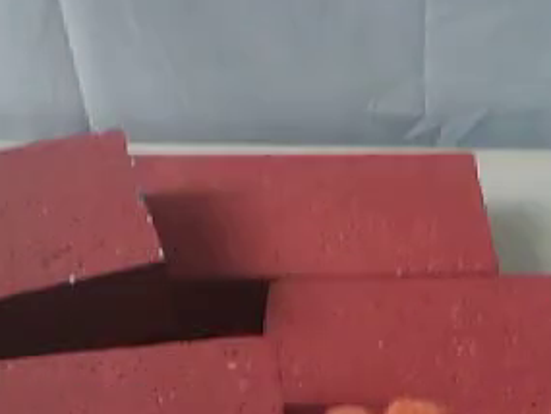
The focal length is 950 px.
Of the surface at (381,349) and the surface at (503,128), the one with the larger depth is the surface at (503,128).
The distance separating the surface at (405,138) and the surface at (45,211) is roughly 31.4cm.
Looking through the camera, the surface at (45,211) is about 47.9cm away.
From the viewpoint of this photo, the surface at (285,26) is 66.1cm away.
